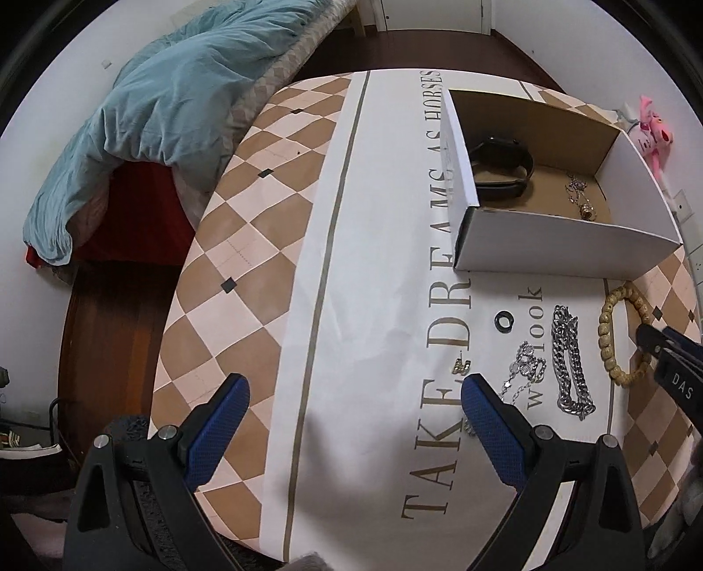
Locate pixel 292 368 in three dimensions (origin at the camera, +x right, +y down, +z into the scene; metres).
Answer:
(-0.041, 0.047, 0.172)

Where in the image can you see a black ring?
(504, 322)

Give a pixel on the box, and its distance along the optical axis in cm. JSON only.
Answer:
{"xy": [567, 246], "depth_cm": 11.8}

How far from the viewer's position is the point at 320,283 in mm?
189

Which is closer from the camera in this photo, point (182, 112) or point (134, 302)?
point (182, 112)

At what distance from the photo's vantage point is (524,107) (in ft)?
0.449

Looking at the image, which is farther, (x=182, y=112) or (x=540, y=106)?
(x=182, y=112)

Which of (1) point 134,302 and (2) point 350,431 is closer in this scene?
(2) point 350,431

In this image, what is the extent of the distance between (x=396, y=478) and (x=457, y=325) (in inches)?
4.09

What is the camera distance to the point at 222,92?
0.867 feet

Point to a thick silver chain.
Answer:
[569, 360]

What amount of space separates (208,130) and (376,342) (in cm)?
33.3

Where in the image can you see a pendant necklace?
(580, 200)

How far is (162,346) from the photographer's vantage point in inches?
7.84

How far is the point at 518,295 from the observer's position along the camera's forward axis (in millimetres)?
158

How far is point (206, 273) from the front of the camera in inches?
8.44

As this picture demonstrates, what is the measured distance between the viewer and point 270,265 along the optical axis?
0.202 metres

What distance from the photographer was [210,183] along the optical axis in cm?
31.4

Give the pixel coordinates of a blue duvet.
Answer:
[176,88]

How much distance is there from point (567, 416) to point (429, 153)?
0.240m

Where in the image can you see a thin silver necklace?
(525, 369)

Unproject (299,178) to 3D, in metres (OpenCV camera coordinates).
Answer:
(-0.050, -0.111, 0.229)

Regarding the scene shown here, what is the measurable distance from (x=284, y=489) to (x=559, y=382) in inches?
7.79
